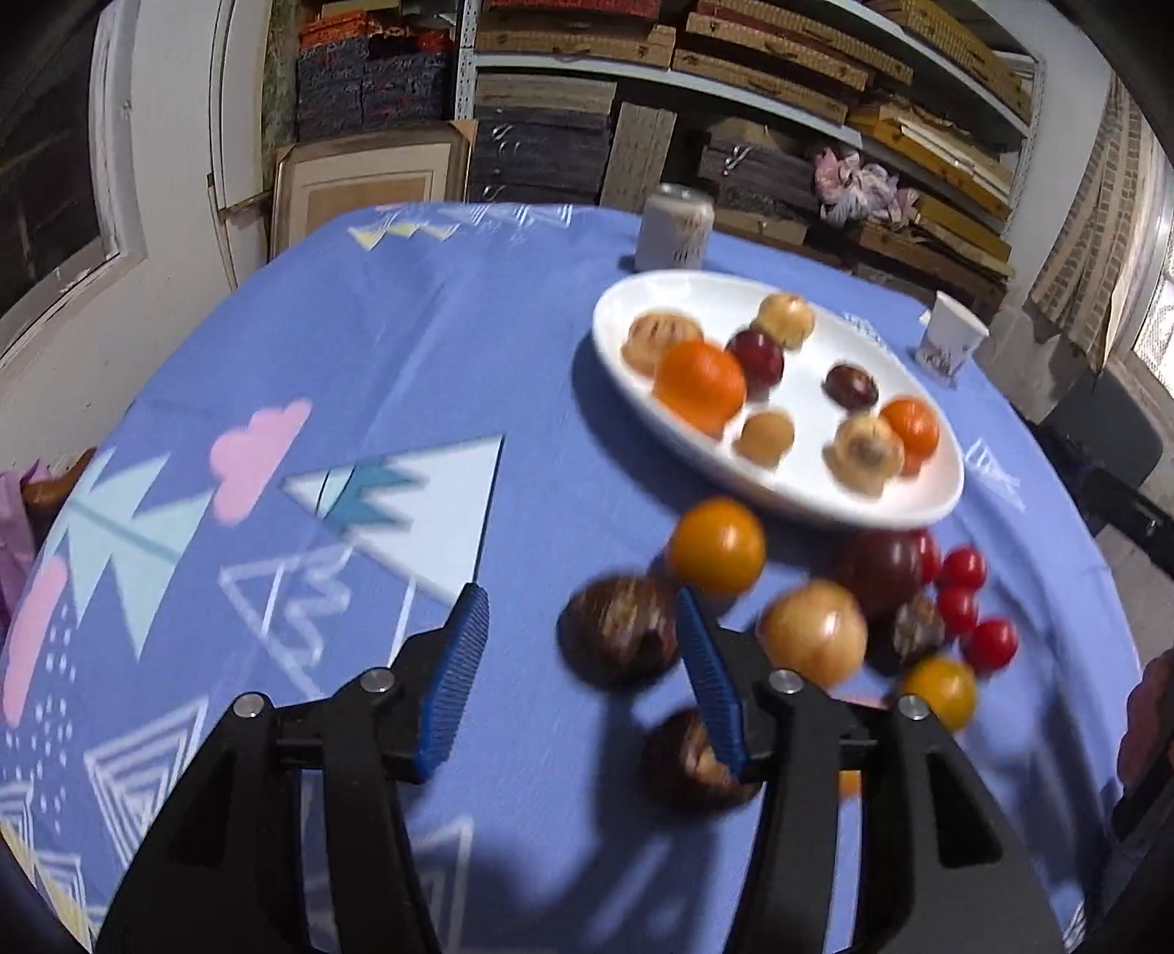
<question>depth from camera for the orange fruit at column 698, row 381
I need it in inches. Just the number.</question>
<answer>8</answer>
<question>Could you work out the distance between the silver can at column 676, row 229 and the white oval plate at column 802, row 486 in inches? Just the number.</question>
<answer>10</answer>
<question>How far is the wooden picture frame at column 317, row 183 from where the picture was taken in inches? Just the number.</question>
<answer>38</answer>
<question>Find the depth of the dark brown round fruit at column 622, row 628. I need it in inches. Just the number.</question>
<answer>5</answer>
